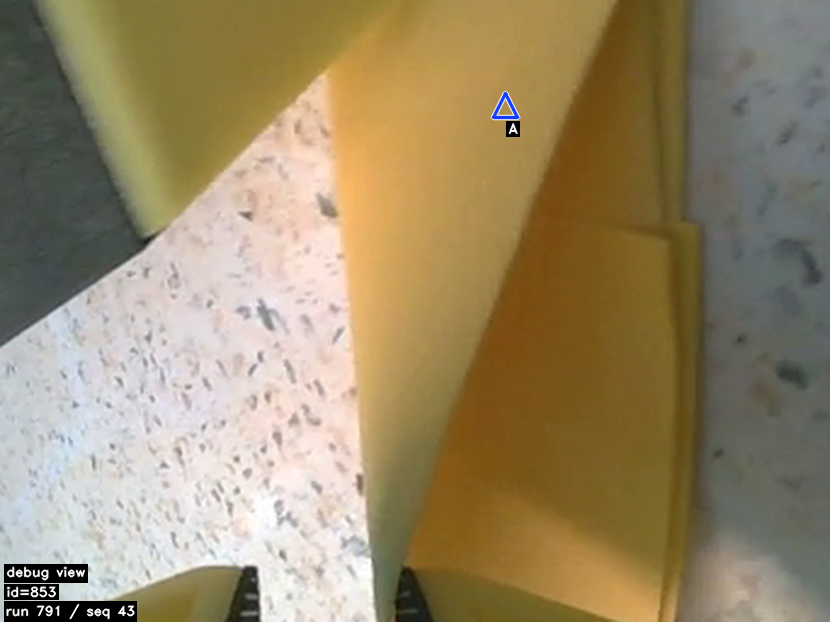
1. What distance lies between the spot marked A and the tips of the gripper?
5.4 cm
